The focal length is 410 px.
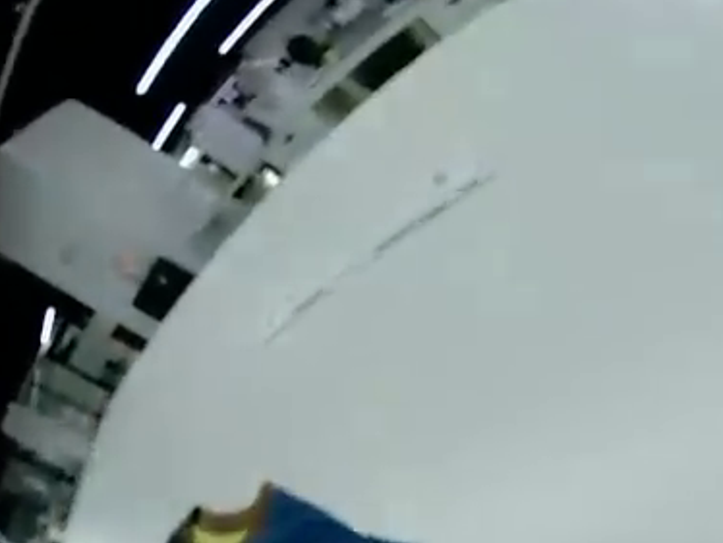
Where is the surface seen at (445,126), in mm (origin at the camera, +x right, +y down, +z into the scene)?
(88, -159, 412)

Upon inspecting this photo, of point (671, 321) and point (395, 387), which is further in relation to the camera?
point (395, 387)

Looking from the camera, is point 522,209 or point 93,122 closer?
point 522,209

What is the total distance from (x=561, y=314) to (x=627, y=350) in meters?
0.04

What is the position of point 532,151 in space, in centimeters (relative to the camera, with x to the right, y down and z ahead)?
(12.0, -9.2, 26.7)

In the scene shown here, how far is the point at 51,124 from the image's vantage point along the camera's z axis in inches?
94.08

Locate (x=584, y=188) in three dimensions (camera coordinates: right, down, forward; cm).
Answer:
(12.6, -5.5, 20.7)

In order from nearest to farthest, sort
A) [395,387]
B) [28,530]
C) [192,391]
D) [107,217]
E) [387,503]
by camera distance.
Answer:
[387,503] < [395,387] < [192,391] < [107,217] < [28,530]

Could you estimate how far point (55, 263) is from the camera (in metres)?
2.56

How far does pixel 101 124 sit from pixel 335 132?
9.967 feet

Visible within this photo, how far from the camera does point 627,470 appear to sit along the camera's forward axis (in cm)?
10.4

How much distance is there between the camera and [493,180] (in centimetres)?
28.2

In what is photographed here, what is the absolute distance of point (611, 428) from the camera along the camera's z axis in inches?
4.68

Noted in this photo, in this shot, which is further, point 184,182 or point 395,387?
point 184,182

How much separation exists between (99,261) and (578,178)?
10.305 ft

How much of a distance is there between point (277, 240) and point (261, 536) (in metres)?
0.49

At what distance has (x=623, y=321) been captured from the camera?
142 mm

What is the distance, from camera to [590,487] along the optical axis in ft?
0.36

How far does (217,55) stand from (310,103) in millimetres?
3924

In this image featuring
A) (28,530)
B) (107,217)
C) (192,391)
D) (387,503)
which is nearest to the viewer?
(387,503)

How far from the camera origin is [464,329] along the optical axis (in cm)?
21.1

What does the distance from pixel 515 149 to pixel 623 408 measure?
0.22 meters

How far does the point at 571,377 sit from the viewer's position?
0.477 feet
